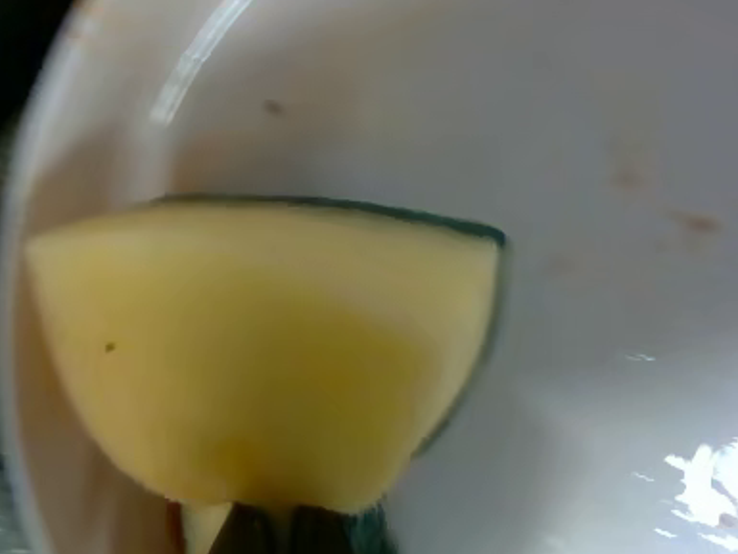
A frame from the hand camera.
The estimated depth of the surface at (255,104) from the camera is 4 in.
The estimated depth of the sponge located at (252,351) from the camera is 3 in.
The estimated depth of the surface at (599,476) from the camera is 5 in.
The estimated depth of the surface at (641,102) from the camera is 5 in.
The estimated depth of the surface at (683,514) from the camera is 5 in.
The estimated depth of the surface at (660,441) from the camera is 5 in.
